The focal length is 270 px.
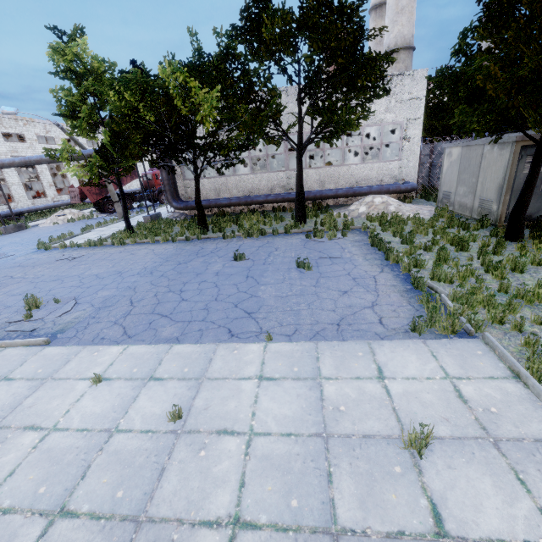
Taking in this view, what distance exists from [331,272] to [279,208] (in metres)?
12.1

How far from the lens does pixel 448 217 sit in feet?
43.1

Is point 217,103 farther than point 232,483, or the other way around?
point 217,103

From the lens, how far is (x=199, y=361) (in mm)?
5156

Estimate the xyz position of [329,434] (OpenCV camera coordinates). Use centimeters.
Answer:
(76, 215, 355)

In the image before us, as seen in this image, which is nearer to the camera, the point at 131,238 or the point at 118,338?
the point at 118,338

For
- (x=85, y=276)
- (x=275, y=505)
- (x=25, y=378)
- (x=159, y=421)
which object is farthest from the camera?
(x=85, y=276)

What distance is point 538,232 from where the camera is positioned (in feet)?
30.9

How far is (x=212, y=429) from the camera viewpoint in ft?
12.4

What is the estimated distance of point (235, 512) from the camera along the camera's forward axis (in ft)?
9.34

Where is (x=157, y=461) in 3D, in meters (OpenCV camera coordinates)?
(-1.44, 2.41, 3.42)

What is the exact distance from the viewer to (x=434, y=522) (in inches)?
103

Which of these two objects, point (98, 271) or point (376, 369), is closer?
point (376, 369)

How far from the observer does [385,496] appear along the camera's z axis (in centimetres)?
286

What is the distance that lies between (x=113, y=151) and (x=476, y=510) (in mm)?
16526

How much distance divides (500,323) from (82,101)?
1851 centimetres

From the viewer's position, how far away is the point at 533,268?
751 centimetres

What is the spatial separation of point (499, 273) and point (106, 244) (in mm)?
17038

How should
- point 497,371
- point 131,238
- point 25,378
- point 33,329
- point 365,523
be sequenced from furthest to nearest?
point 131,238, point 33,329, point 25,378, point 497,371, point 365,523

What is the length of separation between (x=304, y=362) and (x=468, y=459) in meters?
2.48

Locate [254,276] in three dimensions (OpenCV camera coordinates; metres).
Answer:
(-0.54, 0.18, 8.81)

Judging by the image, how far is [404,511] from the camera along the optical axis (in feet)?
8.96

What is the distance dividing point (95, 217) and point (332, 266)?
85.5ft
